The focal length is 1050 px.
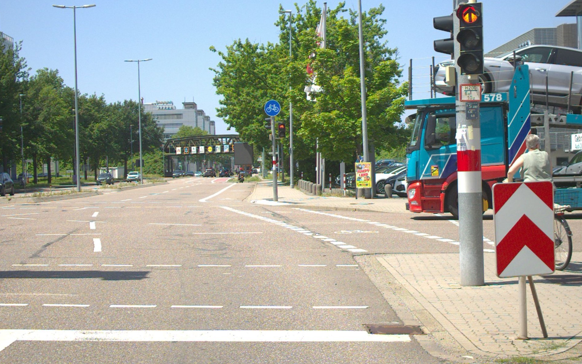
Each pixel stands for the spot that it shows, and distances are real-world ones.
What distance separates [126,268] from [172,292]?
2785mm

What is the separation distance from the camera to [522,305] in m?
10.9

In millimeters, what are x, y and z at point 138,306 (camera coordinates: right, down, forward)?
(-1586, 1288, 10905)

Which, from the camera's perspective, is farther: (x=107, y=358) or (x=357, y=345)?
(x=357, y=345)

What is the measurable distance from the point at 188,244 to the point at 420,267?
5.51 meters

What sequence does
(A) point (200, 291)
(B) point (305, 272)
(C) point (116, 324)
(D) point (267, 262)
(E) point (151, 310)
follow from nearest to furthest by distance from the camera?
(C) point (116, 324), (E) point (151, 310), (A) point (200, 291), (B) point (305, 272), (D) point (267, 262)

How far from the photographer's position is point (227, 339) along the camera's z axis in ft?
29.2

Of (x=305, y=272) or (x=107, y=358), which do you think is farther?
(x=305, y=272)

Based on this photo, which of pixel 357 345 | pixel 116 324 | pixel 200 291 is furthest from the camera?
pixel 200 291

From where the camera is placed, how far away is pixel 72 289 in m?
12.2

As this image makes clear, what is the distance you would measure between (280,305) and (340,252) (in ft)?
19.3

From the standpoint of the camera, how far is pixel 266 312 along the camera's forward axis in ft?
34.5

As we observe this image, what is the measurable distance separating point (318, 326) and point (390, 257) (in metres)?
6.58

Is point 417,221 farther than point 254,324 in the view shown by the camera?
Yes

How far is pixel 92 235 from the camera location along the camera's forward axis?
21070 millimetres

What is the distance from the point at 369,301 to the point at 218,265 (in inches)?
164

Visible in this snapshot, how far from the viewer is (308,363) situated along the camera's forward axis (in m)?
7.93

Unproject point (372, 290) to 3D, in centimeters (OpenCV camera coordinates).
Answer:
(95, 126, 1223)

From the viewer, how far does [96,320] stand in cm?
1004

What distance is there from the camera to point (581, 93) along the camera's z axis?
79.2 feet

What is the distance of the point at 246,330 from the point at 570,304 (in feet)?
11.7

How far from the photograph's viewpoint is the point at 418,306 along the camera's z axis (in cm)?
1096

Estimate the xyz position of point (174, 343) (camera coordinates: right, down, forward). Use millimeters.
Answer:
(-985, 1347, 8844)
